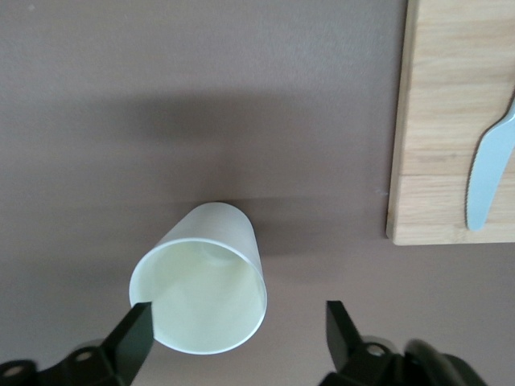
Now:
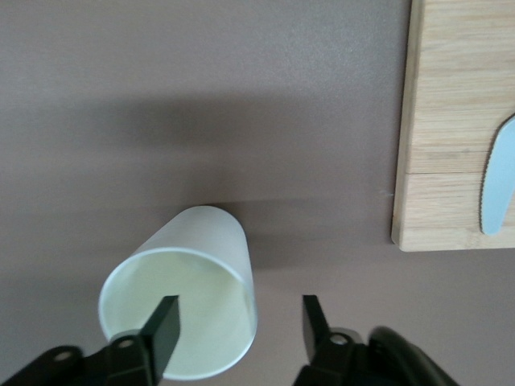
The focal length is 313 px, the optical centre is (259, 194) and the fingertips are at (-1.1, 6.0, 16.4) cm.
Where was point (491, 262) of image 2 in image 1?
[476, 256]
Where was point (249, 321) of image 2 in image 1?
[260, 303]
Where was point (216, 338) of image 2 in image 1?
[229, 319]
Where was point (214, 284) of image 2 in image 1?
[227, 272]
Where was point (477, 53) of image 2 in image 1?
[463, 69]
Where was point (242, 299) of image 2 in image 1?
[254, 285]
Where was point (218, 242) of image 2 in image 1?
[231, 235]
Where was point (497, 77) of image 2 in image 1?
[481, 90]
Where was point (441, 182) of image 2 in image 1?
[431, 183]
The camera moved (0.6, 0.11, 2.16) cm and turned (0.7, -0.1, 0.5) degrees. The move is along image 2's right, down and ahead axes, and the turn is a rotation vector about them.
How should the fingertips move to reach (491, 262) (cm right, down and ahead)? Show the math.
Match in image 1: (476, 256)
Lens distortion: small
Without the rotation = (476, 256) rotated by (-0.7, 0.1, -0.5) degrees = (478, 258)
Shift in x = 478 - 491 = -13 px
Pixels from centre = 478 - 259 = 219 px
Depth = (focal length × move right - pixels from centre × move ahead) / shift = (313 × 0.6 - 219 × 2.16) / (-13) = (187.8 - 473.04) / (-13) = -285.24 / (-13) = 21.9 cm
Right of the camera ≈ 16.5 cm
Down from the camera ≈ 4.9 cm
From the fingertips = (right, down, depth) - fingertips = (16.5, 4.9, 21.9) - (-1.1, 6.0, 16.4) = (17.6, -1.1, 5.5) cm
Between the fingers? no
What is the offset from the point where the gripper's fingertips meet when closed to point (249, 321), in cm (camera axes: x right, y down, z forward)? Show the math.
Match in image 1: (260, 303)
Lens distortion: small
Without the rotation = (260, 303) rotated by (-0.7, 0.1, -0.5) degrees = (262, 307)
Shift in y = 307 - 321 = -14 px
Pixels from centre = 307 - 194 = 113 px
Depth = (focal length × move down - pixels from centre × move ahead) / shift = (313 × 0.11 - 113 × 2.16) / (-14) = (34.43 - 244.08) / (-14) = -209.65 / (-14) = 15.0 cm
Right of the camera = (x - centre x) × depth / focal length = (249 - 259) × 15.0 / 313 = -0.5 cm
Down from the camera = (y - centre y) × depth / focal length = (321 - 194) × 15.0 / 313 = 6.1 cm
From the fingertips = (right, down, depth) - fingertips = (-0.5, 6.1, 15.0) - (-1.1, 6.0, 16.4) = (0.6, 0.1, -1.4) cm
Between the fingers? yes
